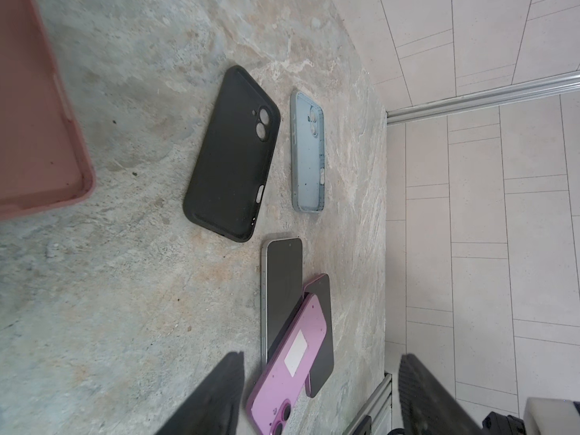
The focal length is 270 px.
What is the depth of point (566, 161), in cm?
65.6
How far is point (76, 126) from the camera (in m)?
0.146
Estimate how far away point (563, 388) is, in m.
0.593
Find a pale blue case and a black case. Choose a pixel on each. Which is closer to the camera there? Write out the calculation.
Pale blue case: pixel (308, 126), depth ~ 38.3 cm
Black case: pixel (220, 205), depth ~ 23.9 cm
Comparison: 23.9 < 38.3
Answer: black case
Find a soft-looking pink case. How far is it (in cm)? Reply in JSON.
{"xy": [276, 391], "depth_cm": 28.2}
